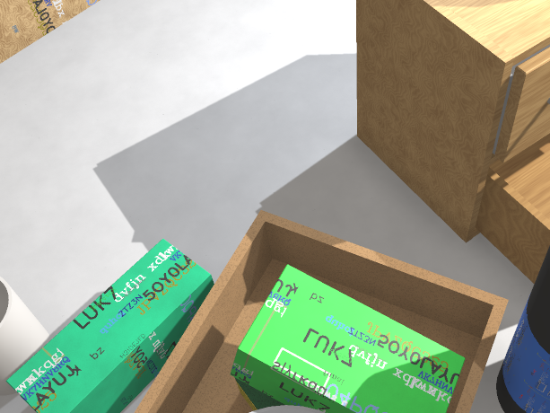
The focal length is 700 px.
- Is the gap between the camera and the box @ (344, 359) smaller than 25 centimeters? Write 1 for yes and 0 for no.
- 0
- The point at (429, 342) — depth?
- ~60.7 centimeters
- Depth estimate for the point at (174, 104), please.
- ~93.1 centimeters
- How far away does the point at (463, 343) sit from the point where this was shot?
- ~69.1 centimeters
- What distance separates the point at (84, 194) from the camera?
- ~85.6 centimeters
- How much distance separates the camera from the point at (549, 273)?
- ~47.3 centimeters
